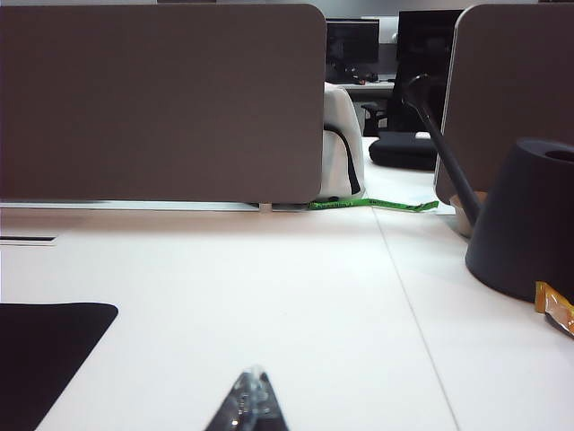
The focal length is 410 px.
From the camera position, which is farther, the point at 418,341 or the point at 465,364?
the point at 418,341

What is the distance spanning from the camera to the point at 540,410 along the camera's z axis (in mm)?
340

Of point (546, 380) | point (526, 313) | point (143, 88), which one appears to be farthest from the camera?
point (143, 88)

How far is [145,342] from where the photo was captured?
1.374 ft

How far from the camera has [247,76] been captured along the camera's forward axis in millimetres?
660

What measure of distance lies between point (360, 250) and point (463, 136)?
27.2 cm

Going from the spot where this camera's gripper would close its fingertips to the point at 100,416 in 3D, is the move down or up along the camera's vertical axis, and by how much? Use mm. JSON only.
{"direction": "down", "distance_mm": 127}

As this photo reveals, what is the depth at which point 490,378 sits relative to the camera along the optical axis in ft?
1.229

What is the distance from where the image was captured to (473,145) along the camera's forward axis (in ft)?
2.253

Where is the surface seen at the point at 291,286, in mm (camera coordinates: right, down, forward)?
(0, 92, 519)

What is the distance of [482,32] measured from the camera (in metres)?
0.625

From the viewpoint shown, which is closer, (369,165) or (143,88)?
(143,88)

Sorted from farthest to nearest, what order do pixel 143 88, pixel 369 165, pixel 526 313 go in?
pixel 369 165 → pixel 143 88 → pixel 526 313

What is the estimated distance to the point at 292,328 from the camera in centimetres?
44.1

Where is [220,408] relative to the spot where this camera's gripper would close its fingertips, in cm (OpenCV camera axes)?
(-4.7, 11.5, 22.5)

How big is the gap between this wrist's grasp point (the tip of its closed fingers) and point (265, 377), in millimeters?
301

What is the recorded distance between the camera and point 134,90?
2.213 feet

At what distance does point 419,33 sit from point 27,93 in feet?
8.590

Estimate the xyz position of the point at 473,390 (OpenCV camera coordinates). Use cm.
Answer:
(16.0, 15.5, 36.2)

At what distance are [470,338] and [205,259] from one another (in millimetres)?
353

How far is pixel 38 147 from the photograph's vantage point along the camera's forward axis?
0.720 metres

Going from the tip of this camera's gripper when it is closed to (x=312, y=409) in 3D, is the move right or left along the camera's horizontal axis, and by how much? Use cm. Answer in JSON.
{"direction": "right", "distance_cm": 2.6}

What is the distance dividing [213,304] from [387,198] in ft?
1.546

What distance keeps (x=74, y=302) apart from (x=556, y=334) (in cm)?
53.7

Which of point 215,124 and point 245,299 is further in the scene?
point 215,124

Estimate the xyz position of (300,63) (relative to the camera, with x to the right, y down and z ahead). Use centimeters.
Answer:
(1.4, -23.9, 64.9)

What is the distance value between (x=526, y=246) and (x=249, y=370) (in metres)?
0.345
